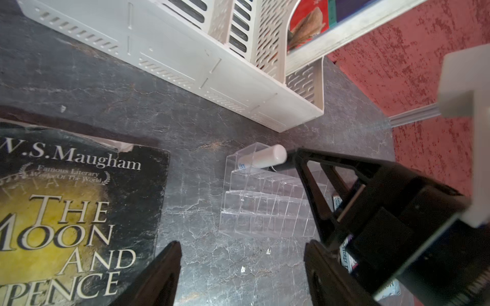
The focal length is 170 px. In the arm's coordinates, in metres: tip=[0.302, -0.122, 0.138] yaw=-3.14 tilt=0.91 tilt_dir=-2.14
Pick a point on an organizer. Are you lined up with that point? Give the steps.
Organizer: pixel (211, 46)
Going straight down, the gripper lands at: (180, 224)
Gap right in the picture ≈ -0.009 m, ignoring height (the point only appears right of the landing spot because of the viewpoint)
Gap up in the picture ≈ 0.156 m
Picture right, in the arm's axes = (cos(yaw), sin(yaw)) = (cos(-3.14), sin(-3.14)) = (-1.000, -0.002)
Picture up, in the arm's axes = (-sin(yaw), cos(yaw)) = (0.002, -1.000)
Move = gap right × picture right + gap up × picture up = -0.009 × (-1.000, -0.002) + 0.156 × (0.002, -1.000) = (0.009, -0.156) m
New position = tip + move = (0.302, -0.122) + (0.009, -0.156) = (0.311, -0.278) m
Distance to move = √(0.009² + (-0.156)²) = 0.156 m
Lined up (within 0.02 m)? 0.156 ≥ 0.02, so no
